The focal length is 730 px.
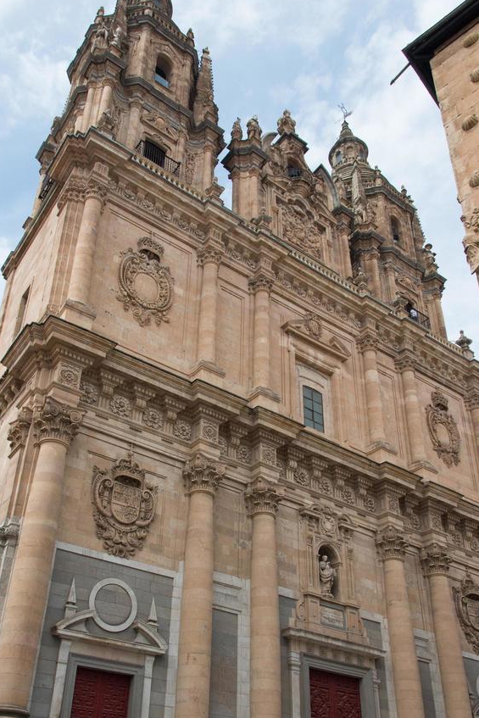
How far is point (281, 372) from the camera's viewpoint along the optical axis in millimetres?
21183

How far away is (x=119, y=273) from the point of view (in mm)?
18870

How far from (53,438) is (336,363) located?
1083cm

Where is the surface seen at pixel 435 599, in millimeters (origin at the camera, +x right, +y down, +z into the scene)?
(5430, 6678, 20308)

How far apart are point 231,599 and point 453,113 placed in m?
10.9

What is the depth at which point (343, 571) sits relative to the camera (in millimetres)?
18786

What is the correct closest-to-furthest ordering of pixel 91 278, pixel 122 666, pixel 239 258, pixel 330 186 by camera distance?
pixel 122 666
pixel 91 278
pixel 239 258
pixel 330 186

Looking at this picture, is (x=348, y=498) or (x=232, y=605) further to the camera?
(x=348, y=498)

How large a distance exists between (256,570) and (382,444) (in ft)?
22.0

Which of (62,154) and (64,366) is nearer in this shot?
(64,366)

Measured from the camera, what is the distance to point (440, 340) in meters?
27.3

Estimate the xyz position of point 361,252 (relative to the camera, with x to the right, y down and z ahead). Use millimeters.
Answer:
(4719, -4127, 28652)

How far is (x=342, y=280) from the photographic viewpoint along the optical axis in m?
25.0

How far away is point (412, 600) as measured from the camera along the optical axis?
20.0 m

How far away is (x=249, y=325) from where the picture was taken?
21.1 meters

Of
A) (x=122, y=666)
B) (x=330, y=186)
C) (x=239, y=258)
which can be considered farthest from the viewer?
(x=330, y=186)

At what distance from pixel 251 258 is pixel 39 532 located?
1151cm

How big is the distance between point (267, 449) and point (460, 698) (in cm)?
818

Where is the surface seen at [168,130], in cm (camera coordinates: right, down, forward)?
(-232, -745, 2410)

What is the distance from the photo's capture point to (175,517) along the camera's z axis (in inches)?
647

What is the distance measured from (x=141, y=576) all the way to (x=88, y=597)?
1347mm

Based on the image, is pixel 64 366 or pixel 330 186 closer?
pixel 64 366

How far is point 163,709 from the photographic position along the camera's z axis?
46.3 feet
